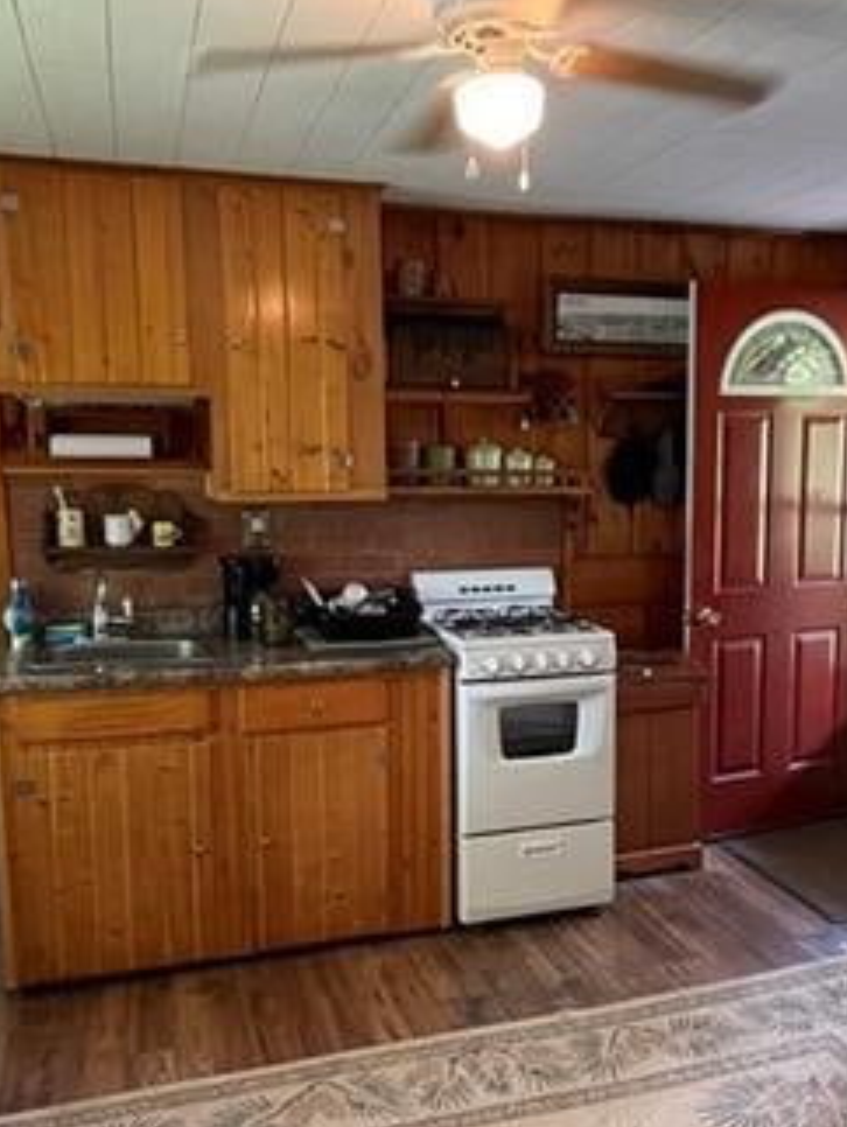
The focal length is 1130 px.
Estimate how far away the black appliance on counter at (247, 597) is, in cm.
399.4
